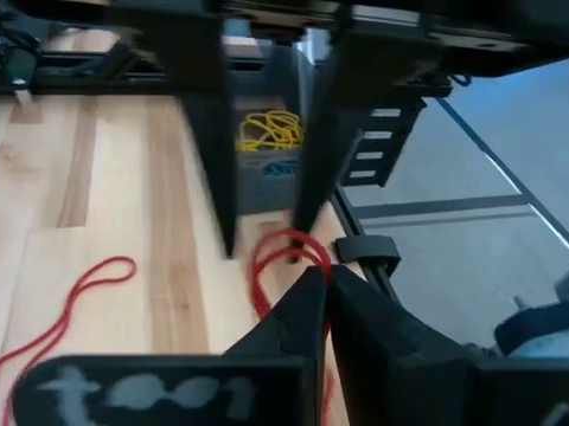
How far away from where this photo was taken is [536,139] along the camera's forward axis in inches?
89.94

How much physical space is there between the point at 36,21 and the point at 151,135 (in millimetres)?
248

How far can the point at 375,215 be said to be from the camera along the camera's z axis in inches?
63.25

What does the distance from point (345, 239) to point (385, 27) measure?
0.871ft

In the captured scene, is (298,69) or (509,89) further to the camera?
(509,89)

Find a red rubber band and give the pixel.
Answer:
(292,251)

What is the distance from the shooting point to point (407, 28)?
0.103 m

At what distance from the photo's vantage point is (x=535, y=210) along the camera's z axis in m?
1.798

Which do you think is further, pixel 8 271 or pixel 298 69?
pixel 298 69

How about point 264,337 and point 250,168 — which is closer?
point 264,337

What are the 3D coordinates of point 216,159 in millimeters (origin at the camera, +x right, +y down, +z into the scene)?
(-21, -16, 117)

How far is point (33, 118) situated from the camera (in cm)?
42.8

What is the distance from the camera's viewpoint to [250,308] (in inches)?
11.88

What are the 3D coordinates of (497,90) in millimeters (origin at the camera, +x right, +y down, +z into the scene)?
(1513, -872, 2678)

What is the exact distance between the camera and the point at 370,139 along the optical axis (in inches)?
24.86

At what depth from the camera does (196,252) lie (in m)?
0.333

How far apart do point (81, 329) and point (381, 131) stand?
51.3 cm

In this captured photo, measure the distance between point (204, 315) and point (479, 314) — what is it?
1312 millimetres
